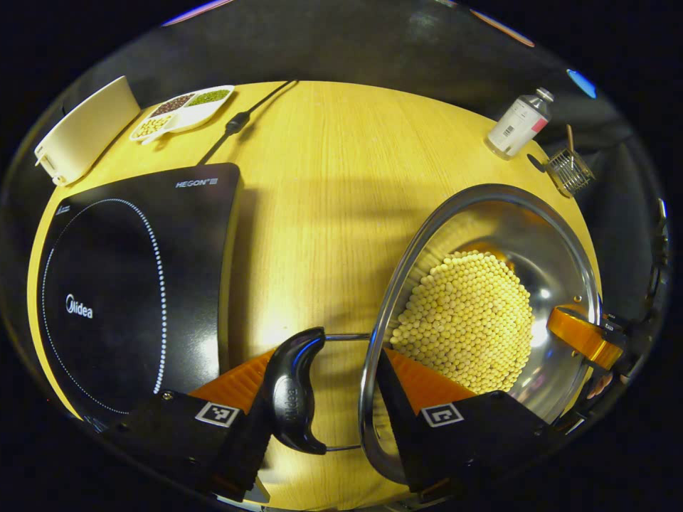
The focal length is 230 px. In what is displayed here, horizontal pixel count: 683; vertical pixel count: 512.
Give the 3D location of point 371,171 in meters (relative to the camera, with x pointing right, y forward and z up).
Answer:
(0.029, 0.203, 0.092)

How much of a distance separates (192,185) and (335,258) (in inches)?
4.72

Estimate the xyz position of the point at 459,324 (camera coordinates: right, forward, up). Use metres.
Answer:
(0.094, 0.156, -0.061)

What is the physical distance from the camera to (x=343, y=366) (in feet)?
0.464

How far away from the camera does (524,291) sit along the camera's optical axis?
17.0cm

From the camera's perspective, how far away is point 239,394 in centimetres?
7.7

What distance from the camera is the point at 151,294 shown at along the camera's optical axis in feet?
0.311

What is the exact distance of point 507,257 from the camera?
6.84 inches

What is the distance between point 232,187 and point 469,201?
14.8cm

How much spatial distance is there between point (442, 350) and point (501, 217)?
0.407 feet

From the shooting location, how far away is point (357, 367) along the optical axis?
0.142 m

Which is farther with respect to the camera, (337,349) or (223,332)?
(337,349)

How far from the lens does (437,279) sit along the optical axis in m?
0.168

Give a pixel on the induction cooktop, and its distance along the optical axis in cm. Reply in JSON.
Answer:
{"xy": [139, 285], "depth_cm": 9.5}

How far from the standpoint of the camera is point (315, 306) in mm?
153

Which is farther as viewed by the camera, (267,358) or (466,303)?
(466,303)

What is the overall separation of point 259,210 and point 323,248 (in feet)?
0.212

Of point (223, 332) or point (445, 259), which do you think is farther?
point (445, 259)
